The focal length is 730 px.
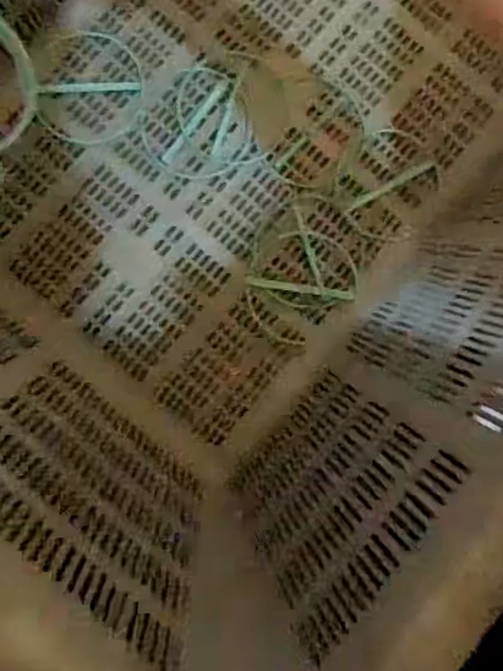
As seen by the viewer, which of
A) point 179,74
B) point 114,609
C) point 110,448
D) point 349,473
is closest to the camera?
point 114,609

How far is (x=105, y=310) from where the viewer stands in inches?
21.99

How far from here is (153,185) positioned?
0.551 m

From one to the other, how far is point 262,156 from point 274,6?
122mm

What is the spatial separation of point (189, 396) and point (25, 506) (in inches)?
8.51

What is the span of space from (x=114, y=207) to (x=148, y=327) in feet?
0.315

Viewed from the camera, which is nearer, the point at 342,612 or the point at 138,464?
the point at 342,612

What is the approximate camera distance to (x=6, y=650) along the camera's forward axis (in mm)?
294

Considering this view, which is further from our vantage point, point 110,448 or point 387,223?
point 387,223

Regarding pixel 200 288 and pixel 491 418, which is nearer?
pixel 491 418

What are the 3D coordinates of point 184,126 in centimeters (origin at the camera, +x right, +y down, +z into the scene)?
(-5.3, -16.3, 55.0)

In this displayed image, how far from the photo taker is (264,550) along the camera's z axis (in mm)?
435

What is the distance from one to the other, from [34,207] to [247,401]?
0.220 m

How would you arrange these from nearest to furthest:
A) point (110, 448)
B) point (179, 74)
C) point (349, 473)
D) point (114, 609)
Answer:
point (114, 609) → point (349, 473) → point (110, 448) → point (179, 74)

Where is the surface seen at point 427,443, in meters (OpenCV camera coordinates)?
(0.091, 0.055, 0.389)

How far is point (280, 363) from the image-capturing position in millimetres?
571

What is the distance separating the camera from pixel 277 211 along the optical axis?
0.563 meters

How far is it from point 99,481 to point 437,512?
19.7 centimetres

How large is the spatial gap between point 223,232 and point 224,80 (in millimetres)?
120

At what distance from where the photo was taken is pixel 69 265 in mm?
556

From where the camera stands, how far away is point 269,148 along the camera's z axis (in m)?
0.556

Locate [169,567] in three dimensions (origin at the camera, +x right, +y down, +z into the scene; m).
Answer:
(-0.045, 0.124, 0.418)

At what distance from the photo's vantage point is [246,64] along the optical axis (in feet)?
1.804
